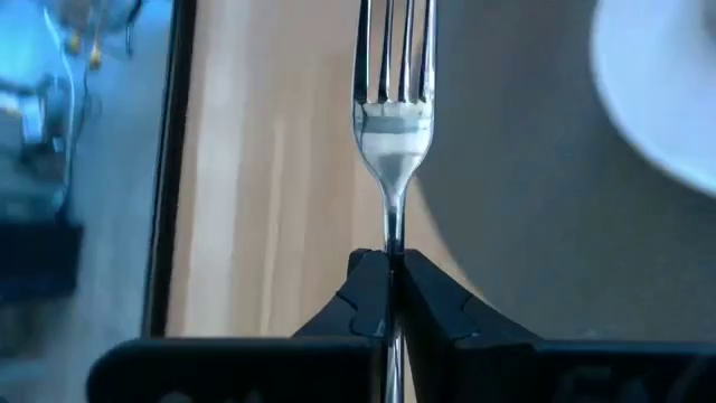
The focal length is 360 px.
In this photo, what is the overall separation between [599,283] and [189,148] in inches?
17.41

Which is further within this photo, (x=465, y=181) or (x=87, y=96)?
(x=87, y=96)

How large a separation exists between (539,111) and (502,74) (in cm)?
3.8

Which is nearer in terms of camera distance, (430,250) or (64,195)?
(430,250)

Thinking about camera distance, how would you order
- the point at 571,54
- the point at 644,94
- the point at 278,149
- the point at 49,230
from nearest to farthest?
the point at 644,94, the point at 571,54, the point at 278,149, the point at 49,230

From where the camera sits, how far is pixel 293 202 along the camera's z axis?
1.134 feet

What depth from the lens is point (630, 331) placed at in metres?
0.202

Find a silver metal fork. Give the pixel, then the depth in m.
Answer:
(392, 124), 0.102 m

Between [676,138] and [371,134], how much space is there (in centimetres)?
15.9

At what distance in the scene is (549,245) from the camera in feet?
0.740

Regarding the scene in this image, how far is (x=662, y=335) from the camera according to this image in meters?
0.195

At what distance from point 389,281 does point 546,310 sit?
0.185 metres

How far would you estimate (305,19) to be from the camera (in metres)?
0.368

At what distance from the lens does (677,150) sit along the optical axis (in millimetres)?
163

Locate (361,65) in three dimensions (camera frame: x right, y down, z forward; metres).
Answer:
(0.000, -0.041, 0.105)

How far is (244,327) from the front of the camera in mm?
377

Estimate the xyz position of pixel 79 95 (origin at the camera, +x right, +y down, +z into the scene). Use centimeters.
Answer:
(-185.6, -72.0, 236.0)

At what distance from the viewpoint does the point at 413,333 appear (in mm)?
81
